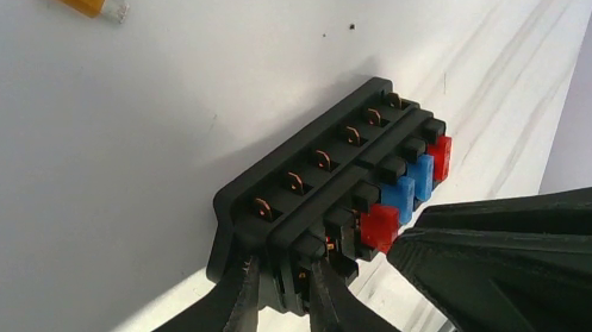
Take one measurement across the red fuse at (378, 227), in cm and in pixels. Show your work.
Physical size ≈ 1.5 cm
Edge pixels: (374, 248), (383, 205)
Apparent size = √((383 − 374)² + (248 − 205)²) = 44 px
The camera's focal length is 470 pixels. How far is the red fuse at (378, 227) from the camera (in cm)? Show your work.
Depth = focal length × physical size / apparent size = 470 × 1.5 / 44 = 16.0 cm
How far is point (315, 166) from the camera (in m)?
0.159
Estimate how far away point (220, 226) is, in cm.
14.7
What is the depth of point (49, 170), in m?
0.102
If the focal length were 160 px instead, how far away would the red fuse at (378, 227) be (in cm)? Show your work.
Depth = focal length × physical size / apparent size = 160 × 1.5 / 44 = 5.5 cm
